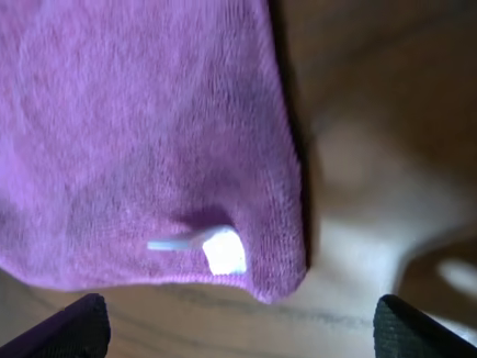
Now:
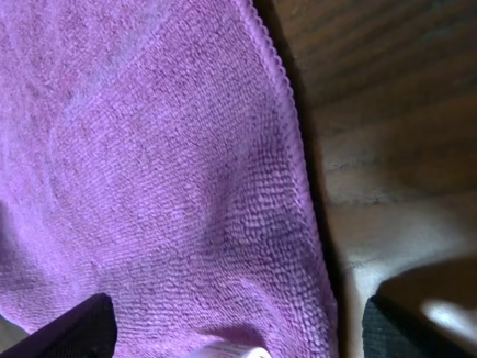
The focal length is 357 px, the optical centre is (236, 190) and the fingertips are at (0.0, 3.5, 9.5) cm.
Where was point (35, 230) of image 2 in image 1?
[7, 162]
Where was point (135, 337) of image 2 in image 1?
[108, 236]
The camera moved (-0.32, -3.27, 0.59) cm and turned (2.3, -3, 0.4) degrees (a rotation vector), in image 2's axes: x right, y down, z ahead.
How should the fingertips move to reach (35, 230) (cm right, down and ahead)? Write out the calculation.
In image 1: (7, 162)
Lens distortion: small
Corrected for the turn = (7, 162) rotated by (-2.3, 3, -0.4) degrees = (33, 179)
Shift in y = 179 - 230 = -51 px
Pixels from centre = 179 - 190 = -11 px
Depth = (focal length * move down - pixels from centre * move ahead) / shift = (357 * (-3.27) - (-11) * 0.59) / (-51) = (-1167.39 - (-6.49)) / (-51) = -1160.9 / (-51) = 22.8 cm
Right of the camera = (x - centre x) * depth / focal length = (35 - 236) * 22.8 / 357 = -12.8 cm
Down from the camera = (y - centre y) * depth / focal length = (230 - 190) * 22.8 / 357 = 2.6 cm
Offset = (right, down, depth) - fingertips = (-12.8, 2.6, 22.8) - (0.0, 3.5, 9.5) = (-12.8, -0.9, 13.3) cm
Is that point where the fingertips would close? no
